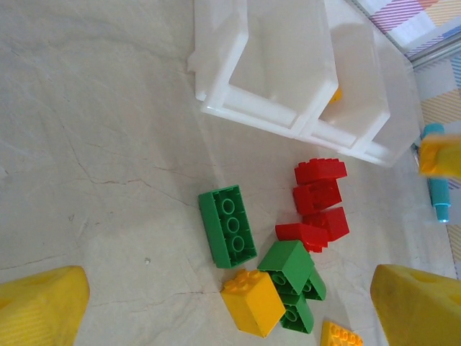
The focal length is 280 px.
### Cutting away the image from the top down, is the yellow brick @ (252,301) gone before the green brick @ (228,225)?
No.

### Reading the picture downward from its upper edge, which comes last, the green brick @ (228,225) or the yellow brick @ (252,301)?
The yellow brick.

